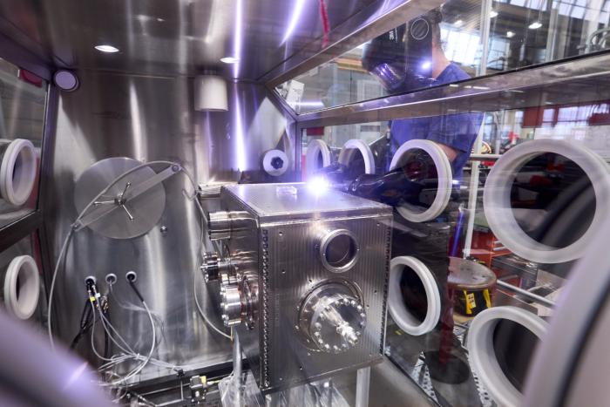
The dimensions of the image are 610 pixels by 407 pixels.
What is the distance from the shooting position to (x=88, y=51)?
1322mm

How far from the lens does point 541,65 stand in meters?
0.67

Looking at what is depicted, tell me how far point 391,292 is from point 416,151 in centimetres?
51

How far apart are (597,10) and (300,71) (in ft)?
3.88

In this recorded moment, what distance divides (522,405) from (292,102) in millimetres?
1892

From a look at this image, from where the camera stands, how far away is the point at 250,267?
2.85 ft

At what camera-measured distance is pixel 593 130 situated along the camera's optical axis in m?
0.61

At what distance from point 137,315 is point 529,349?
1883mm

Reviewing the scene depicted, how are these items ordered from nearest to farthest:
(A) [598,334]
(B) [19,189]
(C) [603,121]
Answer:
1. (A) [598,334]
2. (C) [603,121]
3. (B) [19,189]

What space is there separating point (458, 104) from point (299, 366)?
85 cm

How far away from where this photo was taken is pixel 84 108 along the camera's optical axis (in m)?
1.63

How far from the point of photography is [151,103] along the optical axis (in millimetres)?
1739

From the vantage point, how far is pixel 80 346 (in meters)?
1.76

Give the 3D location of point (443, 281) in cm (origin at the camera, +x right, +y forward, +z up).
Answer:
(44, 102, -25)

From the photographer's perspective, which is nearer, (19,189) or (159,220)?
(19,189)

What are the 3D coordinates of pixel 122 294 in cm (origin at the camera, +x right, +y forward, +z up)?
(-104, 181, -51)

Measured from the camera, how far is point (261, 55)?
1.35 metres

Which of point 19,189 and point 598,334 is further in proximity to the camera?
point 19,189

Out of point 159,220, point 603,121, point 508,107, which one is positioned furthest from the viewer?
point 159,220

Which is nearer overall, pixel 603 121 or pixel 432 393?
pixel 603 121

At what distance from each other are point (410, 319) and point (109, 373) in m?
1.69

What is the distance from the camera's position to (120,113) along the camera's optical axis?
1695 millimetres

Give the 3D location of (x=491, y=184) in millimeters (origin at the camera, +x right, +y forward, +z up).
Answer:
(473, 808, 49)
